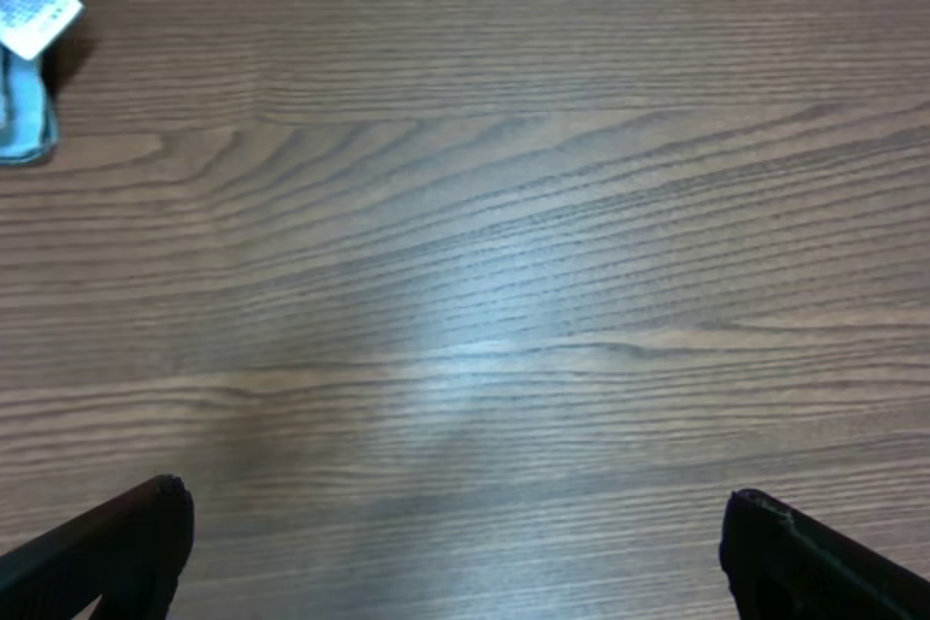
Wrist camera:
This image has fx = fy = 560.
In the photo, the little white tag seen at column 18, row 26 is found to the left of the gripper.
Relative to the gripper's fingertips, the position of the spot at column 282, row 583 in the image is lower.
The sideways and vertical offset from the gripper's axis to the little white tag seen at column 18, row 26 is 7.4 inches to the left and 3.1 inches up.
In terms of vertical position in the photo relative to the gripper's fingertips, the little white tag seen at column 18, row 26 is further up.
